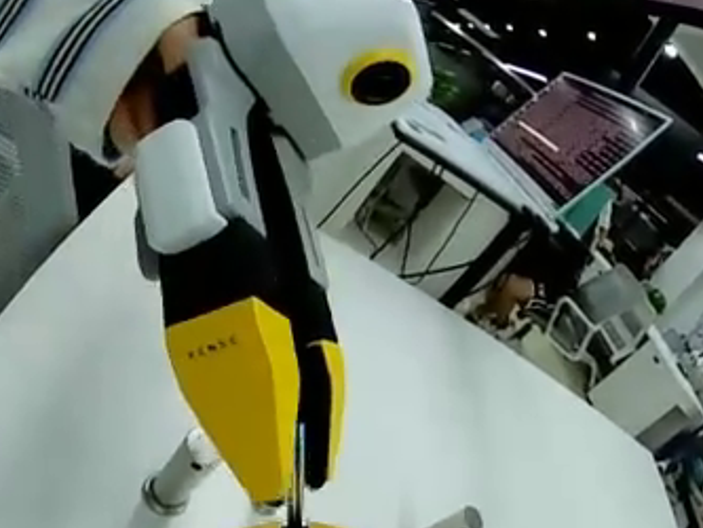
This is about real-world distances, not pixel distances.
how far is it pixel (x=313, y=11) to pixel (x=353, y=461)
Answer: around 28.7 centimeters
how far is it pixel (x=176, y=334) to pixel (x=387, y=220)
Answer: around 254.4 centimeters
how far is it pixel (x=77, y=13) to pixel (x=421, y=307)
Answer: around 49.4 centimeters
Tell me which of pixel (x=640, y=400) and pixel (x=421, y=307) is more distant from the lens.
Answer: pixel (x=640, y=400)
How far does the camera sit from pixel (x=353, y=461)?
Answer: around 30.5 centimeters
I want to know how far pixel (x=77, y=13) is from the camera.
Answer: around 12.5 centimeters
